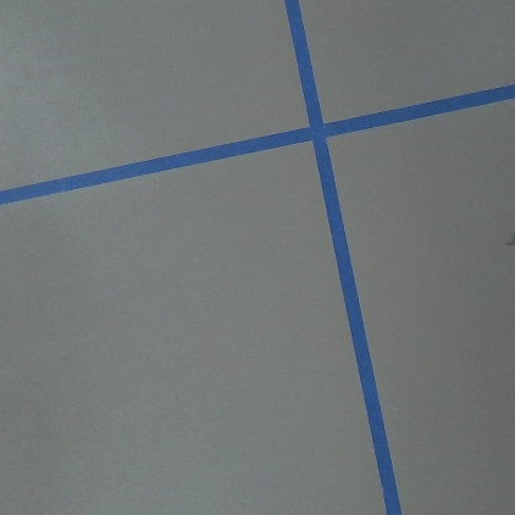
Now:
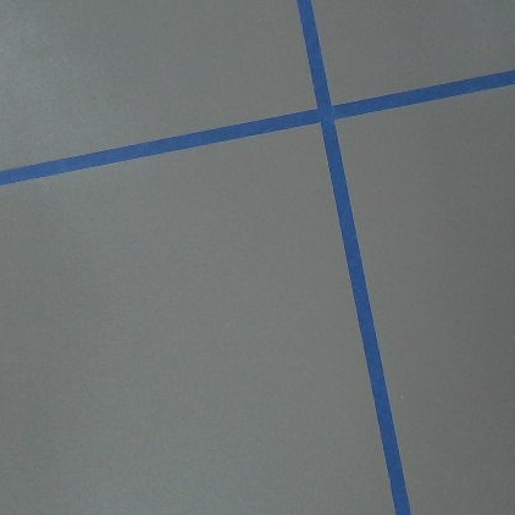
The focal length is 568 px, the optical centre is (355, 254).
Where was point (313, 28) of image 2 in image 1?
[304, 48]
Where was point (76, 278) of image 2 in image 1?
[77, 294]
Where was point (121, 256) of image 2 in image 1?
[120, 273]
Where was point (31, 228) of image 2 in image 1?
[33, 246]
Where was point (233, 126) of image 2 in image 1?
[228, 144]
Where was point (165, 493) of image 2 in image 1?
[165, 502]
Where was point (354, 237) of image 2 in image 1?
[346, 252]
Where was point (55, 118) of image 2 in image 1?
[55, 139]
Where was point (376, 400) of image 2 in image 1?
[369, 412]
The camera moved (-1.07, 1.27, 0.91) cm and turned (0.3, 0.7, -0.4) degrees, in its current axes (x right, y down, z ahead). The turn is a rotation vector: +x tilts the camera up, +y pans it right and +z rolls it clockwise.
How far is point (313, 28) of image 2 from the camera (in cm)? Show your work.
Match in image 1: (304, 48)
Lens distortion: small
Without the rotation = (304, 48) rotated by (-0.3, -0.7, 0.4) degrees = (299, 51)
Disparity in y = 51 − 28 = 23 px
Pixels from centre = 51 − 254 = -203 px
Depth = (focal length × move down − pixels from centre × move ahead) / disparity = (568 × 1.27 − (-203) × 0.91) / 23 = (721.36 − (-184.73)) / 23 = 906.09 / 23 = 39.4 cm
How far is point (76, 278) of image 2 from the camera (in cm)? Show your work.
Match in image 1: (77, 294)
Lens distortion: small
Without the rotation = (77, 294) rotated by (-0.3, -0.7, 0.4) degrees = (68, 295)
Disparity in y = 295 − 278 = 17 px
Pixels from centre = 295 − 254 = 41 px
Depth = (focal length × move down − pixels from centre × move ahead) / disparity = (568 × 1.27 − 41 × 0.91) / 17 = (721.36 − 37.31) / 17 = 684.05 / 17 = 40.2 cm
